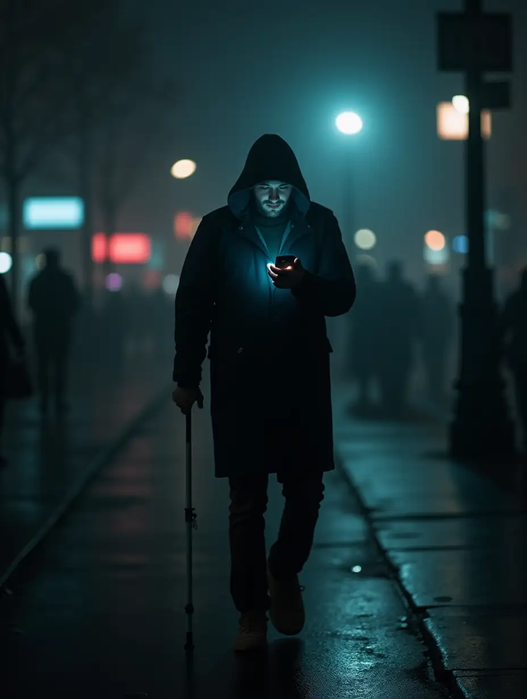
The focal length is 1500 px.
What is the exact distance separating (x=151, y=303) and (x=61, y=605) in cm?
3408

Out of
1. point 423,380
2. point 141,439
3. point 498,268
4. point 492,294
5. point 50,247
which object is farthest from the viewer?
point 498,268

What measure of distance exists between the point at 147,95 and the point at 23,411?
80.3 ft

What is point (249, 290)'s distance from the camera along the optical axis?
588 centimetres

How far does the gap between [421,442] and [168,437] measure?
3.04 meters

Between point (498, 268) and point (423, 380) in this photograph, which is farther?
point (498, 268)

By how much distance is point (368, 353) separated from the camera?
19094 millimetres

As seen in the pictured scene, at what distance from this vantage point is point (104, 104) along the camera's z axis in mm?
37094

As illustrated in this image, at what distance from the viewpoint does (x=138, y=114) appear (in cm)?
4825

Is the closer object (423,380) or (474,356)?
(474,356)

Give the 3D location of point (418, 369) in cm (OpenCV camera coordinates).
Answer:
(319, 42, 3084)

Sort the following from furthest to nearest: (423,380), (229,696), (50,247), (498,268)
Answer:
(498,268) → (423,380) → (50,247) → (229,696)

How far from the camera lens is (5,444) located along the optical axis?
14016 mm

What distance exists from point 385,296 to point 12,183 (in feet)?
31.0

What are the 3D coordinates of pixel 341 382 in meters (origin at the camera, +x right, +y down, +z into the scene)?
(1.35, 0.57, 25.77)

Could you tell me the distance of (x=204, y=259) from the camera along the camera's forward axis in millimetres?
5957

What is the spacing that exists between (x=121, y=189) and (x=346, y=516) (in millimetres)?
38839

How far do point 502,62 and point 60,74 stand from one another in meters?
19.1

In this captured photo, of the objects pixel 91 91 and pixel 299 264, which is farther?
pixel 91 91

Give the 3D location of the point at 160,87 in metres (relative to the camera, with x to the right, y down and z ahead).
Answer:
(-2.86, -7.30, 41.69)

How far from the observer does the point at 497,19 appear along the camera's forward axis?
12.1 m

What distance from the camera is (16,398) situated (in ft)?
38.9

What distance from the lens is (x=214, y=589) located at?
7234 mm
